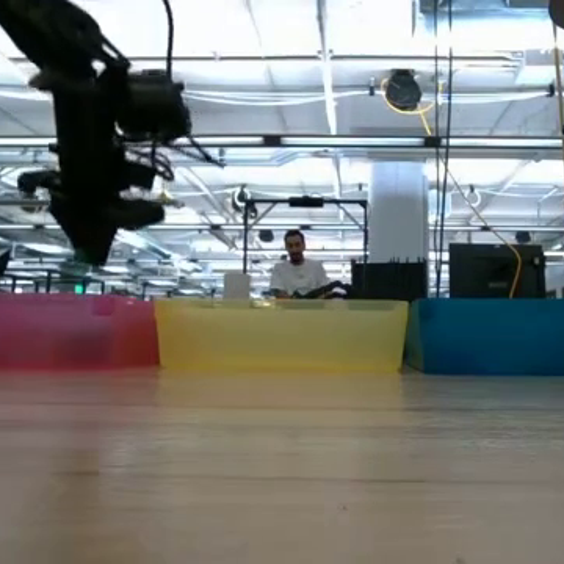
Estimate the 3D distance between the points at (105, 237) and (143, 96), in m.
0.166
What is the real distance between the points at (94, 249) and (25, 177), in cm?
11.1
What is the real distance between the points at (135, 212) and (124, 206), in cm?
1.5
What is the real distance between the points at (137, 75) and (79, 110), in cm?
8.7
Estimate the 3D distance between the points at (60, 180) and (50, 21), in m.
0.157
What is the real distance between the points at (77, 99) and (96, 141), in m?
0.044
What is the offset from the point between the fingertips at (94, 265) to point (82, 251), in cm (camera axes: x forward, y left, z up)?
-1.4, 0.8, 1.6
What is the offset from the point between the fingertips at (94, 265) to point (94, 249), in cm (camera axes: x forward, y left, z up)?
-3.0, -1.5, 1.7
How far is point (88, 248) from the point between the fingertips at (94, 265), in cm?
3.8
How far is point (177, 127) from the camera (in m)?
0.593
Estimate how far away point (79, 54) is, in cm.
51.6
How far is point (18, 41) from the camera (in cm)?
52.1
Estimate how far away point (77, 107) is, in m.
0.513
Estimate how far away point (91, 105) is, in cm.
51.8
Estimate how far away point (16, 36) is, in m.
0.515
